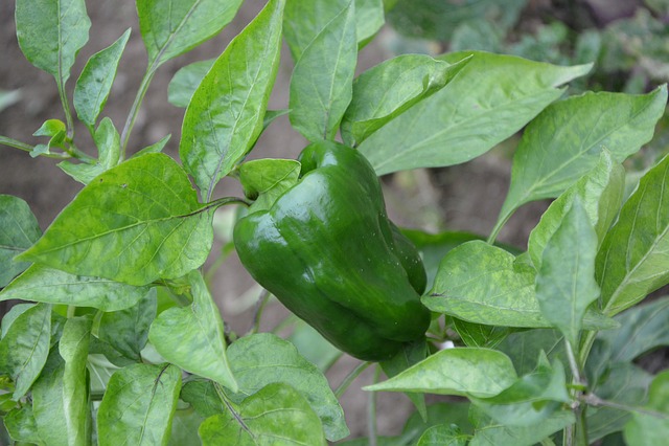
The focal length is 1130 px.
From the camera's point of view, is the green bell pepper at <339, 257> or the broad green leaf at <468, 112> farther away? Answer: the broad green leaf
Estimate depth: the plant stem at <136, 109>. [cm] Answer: approx. 46.9 centimeters
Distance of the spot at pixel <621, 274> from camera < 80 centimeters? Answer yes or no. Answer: yes
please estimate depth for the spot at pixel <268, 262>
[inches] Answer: approx. 16.9 inches
